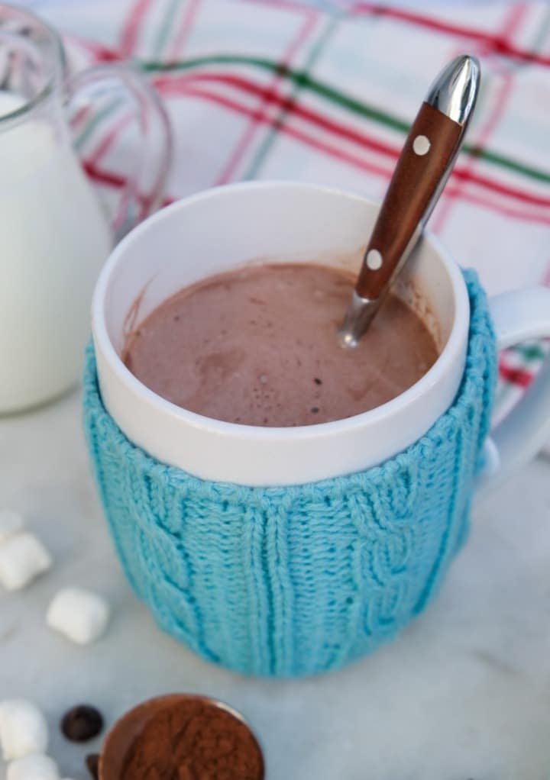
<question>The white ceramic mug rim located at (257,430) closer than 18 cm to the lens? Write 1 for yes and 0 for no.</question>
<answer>0</answer>
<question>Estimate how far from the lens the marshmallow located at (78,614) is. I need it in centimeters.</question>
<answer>39.3</answer>
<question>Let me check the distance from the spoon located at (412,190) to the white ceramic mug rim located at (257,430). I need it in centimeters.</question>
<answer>6.8</answer>
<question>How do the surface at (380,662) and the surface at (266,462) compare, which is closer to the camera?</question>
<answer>surface at (266,462)</answer>
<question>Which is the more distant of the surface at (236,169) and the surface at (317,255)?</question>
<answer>surface at (236,169)</answer>
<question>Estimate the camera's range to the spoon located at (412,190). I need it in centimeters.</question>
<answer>34.2</answer>
